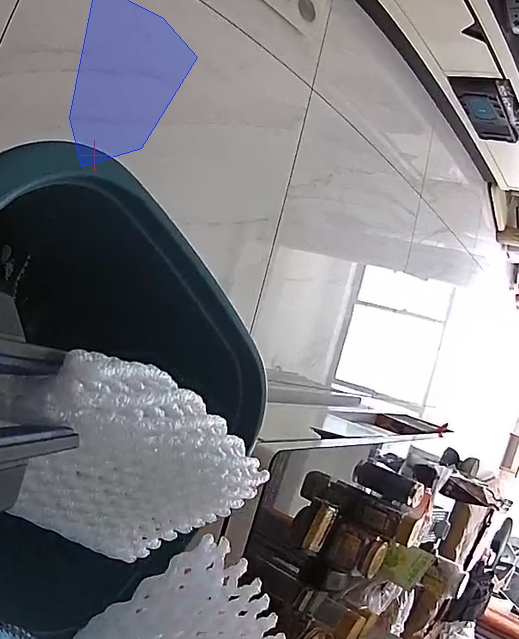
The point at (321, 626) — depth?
~0.94 m
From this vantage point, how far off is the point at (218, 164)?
~1.16 m
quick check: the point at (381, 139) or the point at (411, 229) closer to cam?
the point at (381, 139)
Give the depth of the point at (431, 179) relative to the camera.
~2.06 m
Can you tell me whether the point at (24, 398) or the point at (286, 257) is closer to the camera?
the point at (24, 398)
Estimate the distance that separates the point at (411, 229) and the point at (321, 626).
~1.50 m
